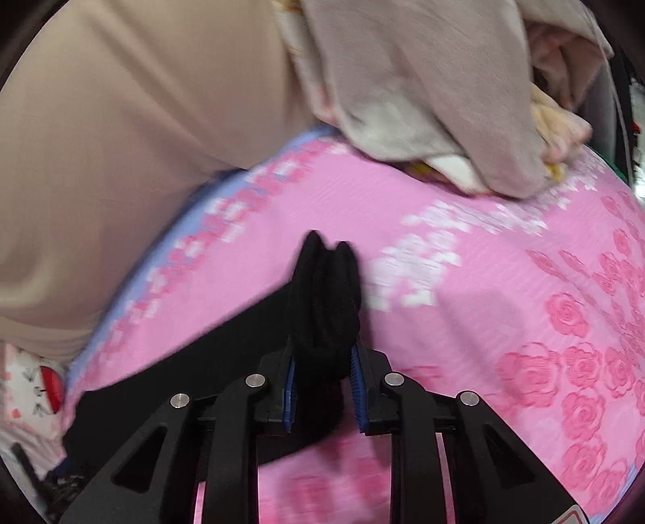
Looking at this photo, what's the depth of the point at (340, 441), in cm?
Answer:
11.4 cm
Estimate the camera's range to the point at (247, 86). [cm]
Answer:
30.6 cm
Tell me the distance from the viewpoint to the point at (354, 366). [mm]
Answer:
91 mm
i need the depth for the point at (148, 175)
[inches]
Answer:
13.4 in
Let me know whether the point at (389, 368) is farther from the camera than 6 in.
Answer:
no
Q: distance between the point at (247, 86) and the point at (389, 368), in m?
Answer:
0.424 m
